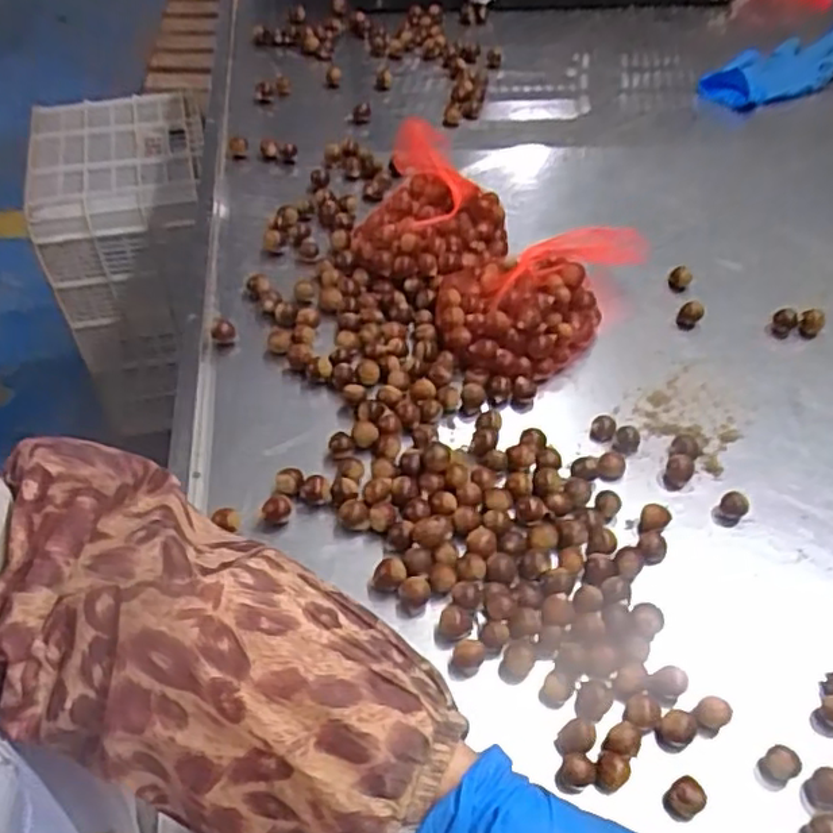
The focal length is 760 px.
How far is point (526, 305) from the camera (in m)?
0.707
